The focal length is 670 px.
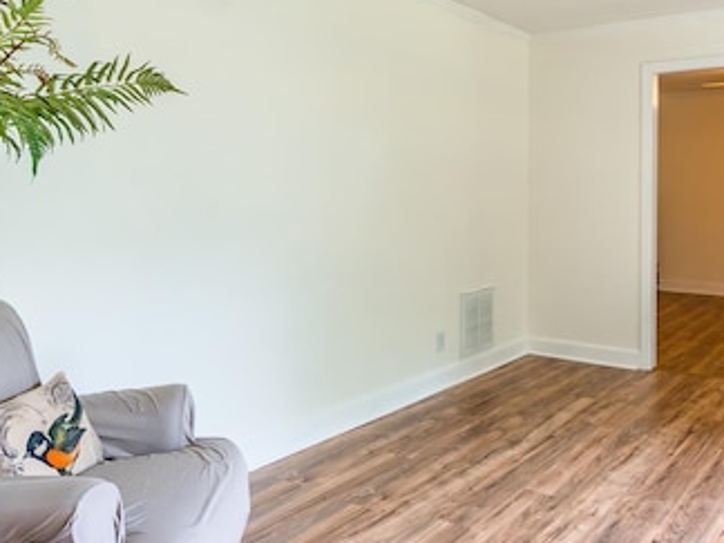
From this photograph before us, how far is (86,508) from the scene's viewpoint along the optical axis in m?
1.71

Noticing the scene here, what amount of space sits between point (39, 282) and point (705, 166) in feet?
23.4

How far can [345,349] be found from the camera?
12.3 feet

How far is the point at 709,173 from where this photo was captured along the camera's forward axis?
7.35 m

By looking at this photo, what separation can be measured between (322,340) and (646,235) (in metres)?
2.45

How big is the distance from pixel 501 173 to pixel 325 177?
5.78 ft

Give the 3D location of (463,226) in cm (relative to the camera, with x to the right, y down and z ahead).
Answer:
(70, -30, 449)

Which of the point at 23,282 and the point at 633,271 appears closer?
the point at 23,282

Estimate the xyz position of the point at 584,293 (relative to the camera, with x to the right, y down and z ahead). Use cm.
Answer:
(167, 17, 489)

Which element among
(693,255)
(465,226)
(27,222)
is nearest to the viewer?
(27,222)

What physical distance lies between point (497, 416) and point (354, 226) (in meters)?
1.35

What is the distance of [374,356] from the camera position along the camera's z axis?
12.9 ft

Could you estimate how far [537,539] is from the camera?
251 centimetres

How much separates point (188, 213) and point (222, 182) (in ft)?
0.68

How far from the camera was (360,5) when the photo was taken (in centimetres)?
361

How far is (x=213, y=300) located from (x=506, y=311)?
8.19ft

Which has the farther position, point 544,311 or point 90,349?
point 544,311

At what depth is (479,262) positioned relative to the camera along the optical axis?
4.66 meters

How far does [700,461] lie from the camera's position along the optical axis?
120 inches

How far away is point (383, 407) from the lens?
398 cm

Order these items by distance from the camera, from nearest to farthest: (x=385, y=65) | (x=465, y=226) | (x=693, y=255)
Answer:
1. (x=385, y=65)
2. (x=465, y=226)
3. (x=693, y=255)

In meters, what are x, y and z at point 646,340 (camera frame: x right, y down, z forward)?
(2.04, 0.50, 4.61)

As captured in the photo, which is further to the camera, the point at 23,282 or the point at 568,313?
the point at 568,313
